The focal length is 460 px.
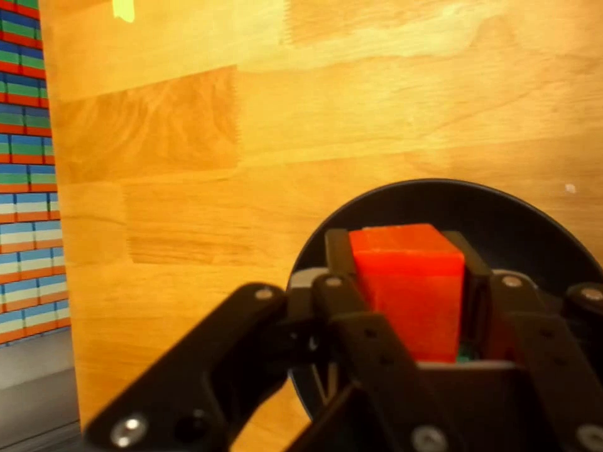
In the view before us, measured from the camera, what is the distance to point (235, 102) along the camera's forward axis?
1.163 feet

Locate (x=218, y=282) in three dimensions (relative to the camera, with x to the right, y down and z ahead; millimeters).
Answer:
(-67, 46, 377)

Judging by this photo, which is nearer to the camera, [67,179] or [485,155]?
[485,155]

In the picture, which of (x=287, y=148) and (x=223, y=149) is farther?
(x=223, y=149)

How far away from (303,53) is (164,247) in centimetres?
20.1

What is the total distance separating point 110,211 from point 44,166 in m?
0.312

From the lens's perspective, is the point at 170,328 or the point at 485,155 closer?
the point at 485,155

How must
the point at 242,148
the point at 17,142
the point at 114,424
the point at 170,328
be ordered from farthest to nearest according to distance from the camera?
the point at 17,142
the point at 170,328
the point at 242,148
the point at 114,424

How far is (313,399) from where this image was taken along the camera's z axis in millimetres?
264

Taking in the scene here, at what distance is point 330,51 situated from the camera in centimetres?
31.2

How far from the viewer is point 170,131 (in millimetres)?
391

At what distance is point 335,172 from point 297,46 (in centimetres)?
9.3

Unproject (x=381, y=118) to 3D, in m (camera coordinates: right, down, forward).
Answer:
(0.052, -0.070, 0.298)

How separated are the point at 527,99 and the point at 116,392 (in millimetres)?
432

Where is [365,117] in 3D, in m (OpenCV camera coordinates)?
(0.043, -0.072, 0.303)

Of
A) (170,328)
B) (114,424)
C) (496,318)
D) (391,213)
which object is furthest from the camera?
(170,328)

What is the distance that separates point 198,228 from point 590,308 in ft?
1.028

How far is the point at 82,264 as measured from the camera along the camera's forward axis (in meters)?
0.464

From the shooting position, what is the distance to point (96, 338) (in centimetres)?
46.3

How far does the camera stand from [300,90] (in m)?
0.326

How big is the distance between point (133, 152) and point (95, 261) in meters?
0.118

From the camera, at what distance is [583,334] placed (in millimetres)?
113

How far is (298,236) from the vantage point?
335 mm
